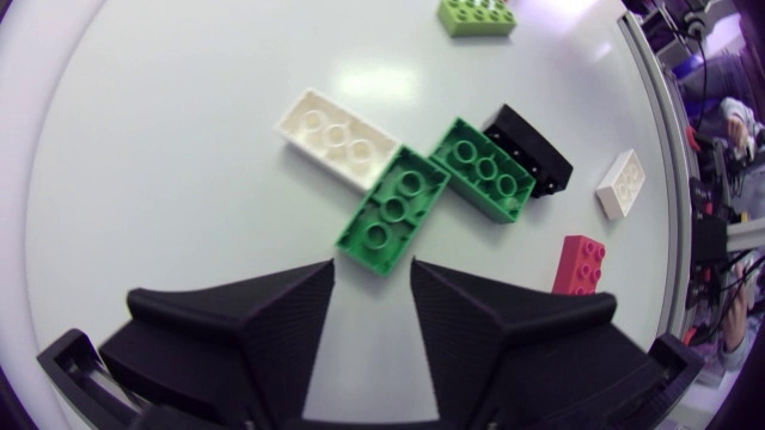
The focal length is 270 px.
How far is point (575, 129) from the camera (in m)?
0.177
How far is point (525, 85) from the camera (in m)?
0.180
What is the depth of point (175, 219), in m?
0.150
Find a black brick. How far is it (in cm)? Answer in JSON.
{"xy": [530, 151], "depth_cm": 13.7}
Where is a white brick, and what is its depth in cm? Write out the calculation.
Pixel: (337, 135)
Edge pixels: (320, 163), (353, 114)
Apparent size = sqrt((353 - 320)^2 + (163 - 114)^2) = 59 px
Real size: about 3.3 cm
Depth = focal length * real size / apparent size = 270 * 3.3 / 59 = 15.1 cm
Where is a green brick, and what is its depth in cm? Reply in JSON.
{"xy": [392, 212], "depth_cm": 13.9}
